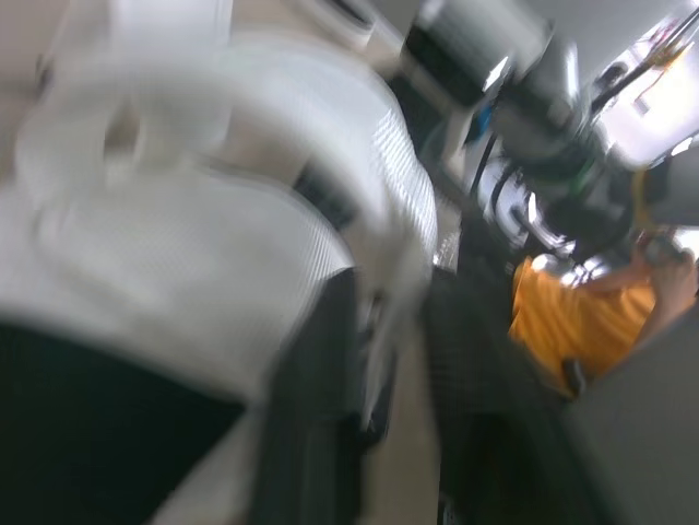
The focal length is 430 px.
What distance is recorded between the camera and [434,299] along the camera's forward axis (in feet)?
0.261

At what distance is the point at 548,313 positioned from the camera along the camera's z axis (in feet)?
3.212

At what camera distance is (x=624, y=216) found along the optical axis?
297 millimetres

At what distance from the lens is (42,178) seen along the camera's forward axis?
11.9 centimetres

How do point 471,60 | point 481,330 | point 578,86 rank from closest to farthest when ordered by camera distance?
point 481,330
point 471,60
point 578,86

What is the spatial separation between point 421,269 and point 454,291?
10mm

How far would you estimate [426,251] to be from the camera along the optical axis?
0.095 metres

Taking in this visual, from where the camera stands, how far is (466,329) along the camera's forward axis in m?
0.073

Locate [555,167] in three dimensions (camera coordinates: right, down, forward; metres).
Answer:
(0.133, -0.061, 0.279)

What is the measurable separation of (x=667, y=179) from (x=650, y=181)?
1.0 centimetres

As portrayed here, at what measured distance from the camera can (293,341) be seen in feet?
0.246

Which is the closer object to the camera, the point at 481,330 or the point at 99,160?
the point at 481,330

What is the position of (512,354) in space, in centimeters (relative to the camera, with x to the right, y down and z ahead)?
(2.6, 1.5, 6.8)

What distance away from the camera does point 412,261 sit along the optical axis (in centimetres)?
9.3

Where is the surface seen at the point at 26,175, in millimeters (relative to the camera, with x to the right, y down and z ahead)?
(-91, -24, 119)

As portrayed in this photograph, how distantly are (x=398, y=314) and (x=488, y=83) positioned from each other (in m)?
0.128

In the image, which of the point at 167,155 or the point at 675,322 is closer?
the point at 167,155

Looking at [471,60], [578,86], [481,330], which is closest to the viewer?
[481,330]

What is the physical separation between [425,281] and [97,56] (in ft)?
0.394

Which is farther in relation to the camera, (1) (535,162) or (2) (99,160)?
(1) (535,162)

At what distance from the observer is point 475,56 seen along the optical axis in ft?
0.550

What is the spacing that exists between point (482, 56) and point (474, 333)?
136 millimetres

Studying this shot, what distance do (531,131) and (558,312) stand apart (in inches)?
32.96
